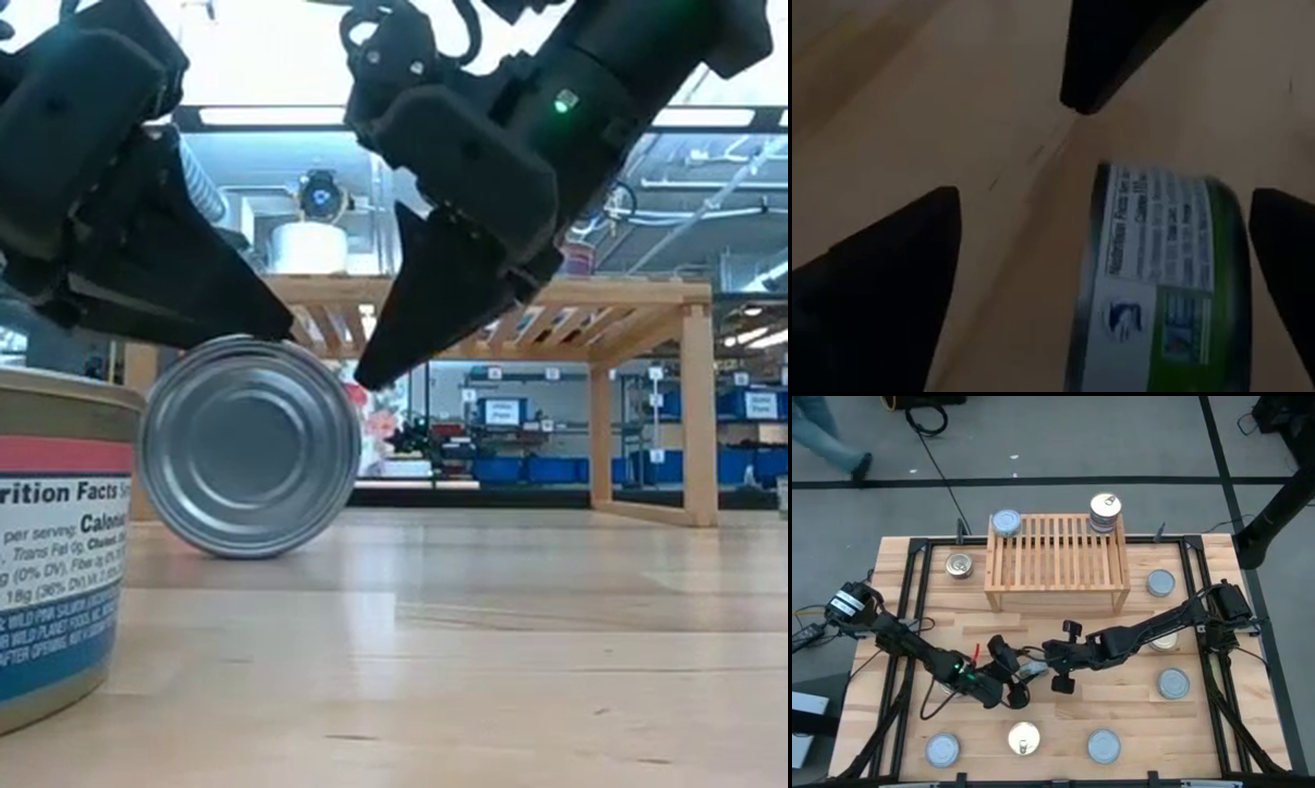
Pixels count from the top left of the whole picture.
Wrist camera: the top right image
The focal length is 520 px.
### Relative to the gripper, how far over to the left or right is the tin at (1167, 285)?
right by 0.009m

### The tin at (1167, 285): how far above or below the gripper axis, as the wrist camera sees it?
down by 0.008m

